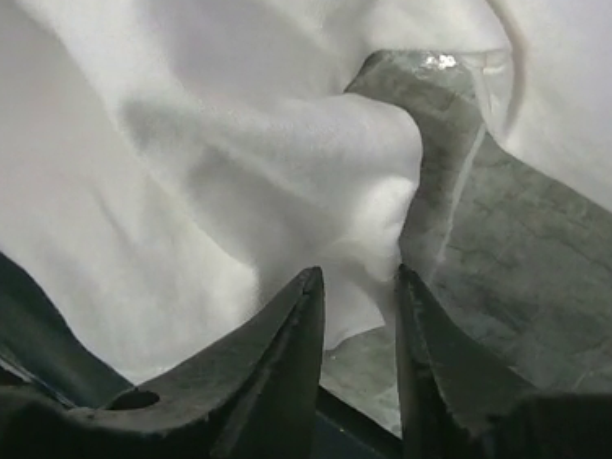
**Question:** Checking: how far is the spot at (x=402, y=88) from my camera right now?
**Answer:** 14 cm.

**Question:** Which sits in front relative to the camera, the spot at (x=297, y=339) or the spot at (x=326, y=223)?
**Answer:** The spot at (x=297, y=339).

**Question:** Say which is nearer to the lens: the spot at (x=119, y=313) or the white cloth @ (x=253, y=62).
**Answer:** The white cloth @ (x=253, y=62).

